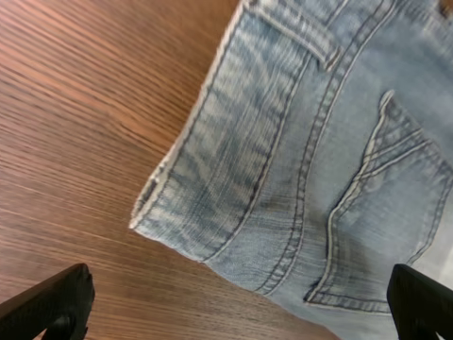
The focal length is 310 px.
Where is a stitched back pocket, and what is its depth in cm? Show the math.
Location: (384, 220)
Endpoints: (345, 308), (423, 134)
Apparent span = √((423 − 345)² + (308 − 134)²) = 191 px
True span ≈ 12.1 cm
Depth = focal length × true span / apparent span = 310 × 12.1 / 191 = 19.6 cm
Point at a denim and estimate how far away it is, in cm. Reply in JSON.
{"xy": [352, 164], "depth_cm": 17.2}
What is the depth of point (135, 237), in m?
0.176
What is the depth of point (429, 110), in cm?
19.4
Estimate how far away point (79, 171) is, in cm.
15.6
